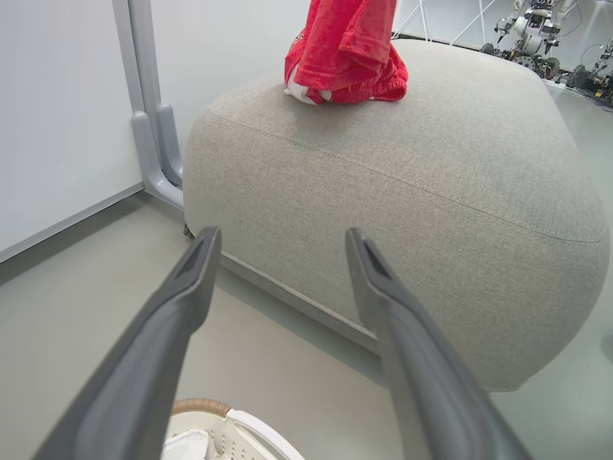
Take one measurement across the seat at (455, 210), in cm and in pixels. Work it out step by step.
Actual size ≈ 53.9 cm
Endpoints: (196, 119), (608, 264)
Apparent size = √((608 − 196)² + (264 − 119)²) = 437 px
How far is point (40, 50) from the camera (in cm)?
47.2
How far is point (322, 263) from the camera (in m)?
0.42
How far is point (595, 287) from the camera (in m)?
0.30
